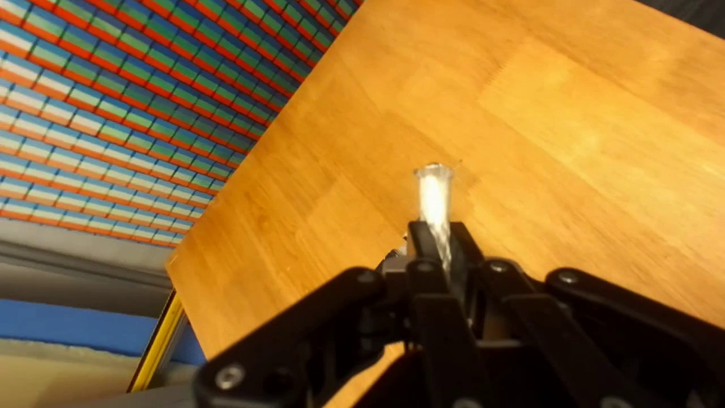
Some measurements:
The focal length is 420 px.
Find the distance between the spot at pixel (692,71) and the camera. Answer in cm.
33.0cm.
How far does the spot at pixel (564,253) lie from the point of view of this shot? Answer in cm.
The camera is 35.0cm from the spot at pixel (564,253).
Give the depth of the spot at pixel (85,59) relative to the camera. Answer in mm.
About 644mm.
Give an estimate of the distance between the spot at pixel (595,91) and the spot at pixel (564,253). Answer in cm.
Approximately 14.4cm.
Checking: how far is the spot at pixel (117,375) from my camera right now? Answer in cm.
Estimated at 113.3cm.
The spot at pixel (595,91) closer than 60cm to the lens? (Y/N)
Y
